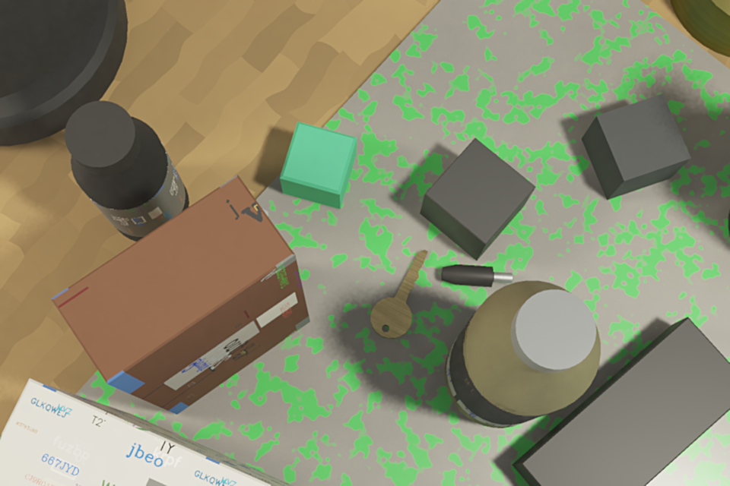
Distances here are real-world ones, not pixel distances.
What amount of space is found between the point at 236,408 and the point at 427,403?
0.319 ft

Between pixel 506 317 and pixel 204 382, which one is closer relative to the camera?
pixel 506 317

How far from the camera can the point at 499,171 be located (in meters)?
0.533

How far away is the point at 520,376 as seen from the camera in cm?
41.9

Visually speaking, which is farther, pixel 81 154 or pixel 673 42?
pixel 673 42

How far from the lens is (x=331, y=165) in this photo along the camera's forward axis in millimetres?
540

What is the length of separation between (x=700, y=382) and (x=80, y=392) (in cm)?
30.9

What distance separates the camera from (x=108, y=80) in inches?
22.60

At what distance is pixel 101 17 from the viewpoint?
55.5cm

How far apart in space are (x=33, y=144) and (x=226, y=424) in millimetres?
184

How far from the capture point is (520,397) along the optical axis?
0.430 metres

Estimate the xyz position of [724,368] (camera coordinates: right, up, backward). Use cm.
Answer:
(17.6, -6.2, -52.3)

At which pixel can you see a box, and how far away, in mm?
(189,301), 390 mm

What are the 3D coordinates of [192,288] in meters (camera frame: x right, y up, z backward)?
(-0.063, -0.017, -0.391)

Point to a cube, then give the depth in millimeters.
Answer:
(635, 146), 540 millimeters

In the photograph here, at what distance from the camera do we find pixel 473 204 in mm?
529

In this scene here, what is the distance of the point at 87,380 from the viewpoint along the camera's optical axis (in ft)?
1.798

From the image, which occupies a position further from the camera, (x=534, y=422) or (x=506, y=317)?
(x=534, y=422)

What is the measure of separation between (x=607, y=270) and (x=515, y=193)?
0.073 m
